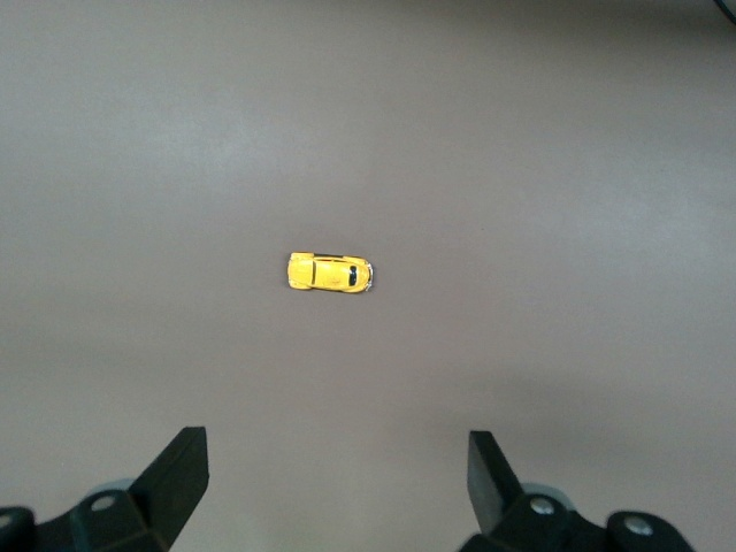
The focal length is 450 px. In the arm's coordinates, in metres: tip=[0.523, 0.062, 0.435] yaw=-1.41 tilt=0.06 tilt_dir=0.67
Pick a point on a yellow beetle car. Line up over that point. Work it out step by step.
Yellow beetle car: at (313, 270)
Spot straight below the gripper: (368, 300)
Error right in the picture ≈ -0.067 m
Error up in the picture ≈ 0.042 m
Picture right, in the arm's axes = (cos(yaw), sin(yaw)) = (cos(-1.41), sin(-1.41)) = (0.160, -0.987)
Picture up, in the arm's axes = (-sin(yaw), cos(yaw)) = (0.987, 0.160)
Move = error right × picture right + error up × picture up = -0.067 × (0.160, -0.987) + 0.042 × (0.987, 0.160) = (0.031, 0.073) m
New position = tip + move = (0.523, 0.062) + (0.031, 0.073) = (0.554, 0.135) m
Distance to move = √(0.031² + 0.073²) = 0.079 m
Lined up to begin with (within 0.02 m)? 0.079 ≥ 0.02, so no
